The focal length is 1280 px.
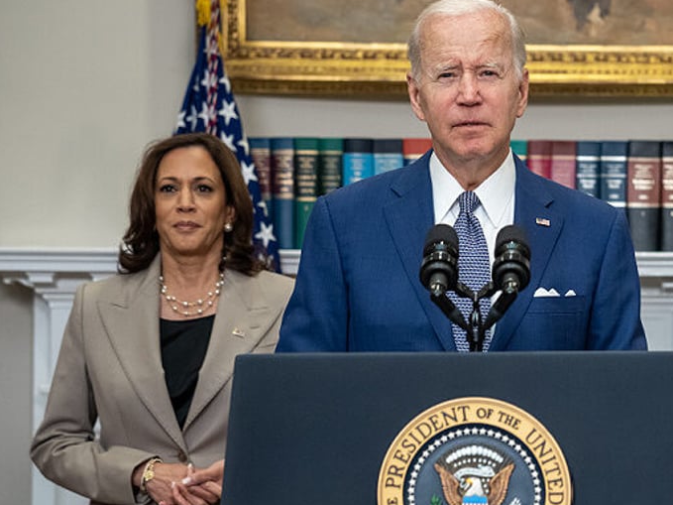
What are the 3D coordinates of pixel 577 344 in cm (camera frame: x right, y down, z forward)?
(42, 16, 221)

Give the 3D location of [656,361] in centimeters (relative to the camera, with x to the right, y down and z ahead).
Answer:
(42, 14, 166)

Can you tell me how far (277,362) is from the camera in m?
1.69

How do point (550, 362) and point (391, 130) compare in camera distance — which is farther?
point (391, 130)

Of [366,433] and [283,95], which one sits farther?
[283,95]

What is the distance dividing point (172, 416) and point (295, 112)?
2.20m

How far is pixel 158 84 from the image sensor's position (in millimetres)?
5256

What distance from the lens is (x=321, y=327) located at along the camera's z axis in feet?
7.28

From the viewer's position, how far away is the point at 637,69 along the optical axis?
5.16 metres

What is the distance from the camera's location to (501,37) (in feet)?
7.31

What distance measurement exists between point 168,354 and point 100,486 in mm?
391

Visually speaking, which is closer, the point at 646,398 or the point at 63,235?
the point at 646,398

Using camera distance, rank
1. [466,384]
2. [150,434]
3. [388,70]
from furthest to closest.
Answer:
[388,70]
[150,434]
[466,384]

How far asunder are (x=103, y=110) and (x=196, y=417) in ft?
7.24

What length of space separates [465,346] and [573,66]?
323 centimetres

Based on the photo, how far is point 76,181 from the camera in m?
5.22

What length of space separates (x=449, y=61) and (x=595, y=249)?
419mm

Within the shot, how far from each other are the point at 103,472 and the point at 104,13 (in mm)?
2484

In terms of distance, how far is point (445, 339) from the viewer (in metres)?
2.14

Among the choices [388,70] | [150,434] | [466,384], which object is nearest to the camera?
[466,384]

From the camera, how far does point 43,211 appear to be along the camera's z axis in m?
5.22

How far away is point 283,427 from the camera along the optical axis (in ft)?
5.49

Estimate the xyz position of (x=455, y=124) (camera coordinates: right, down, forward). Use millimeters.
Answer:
(208, -224, 2237)
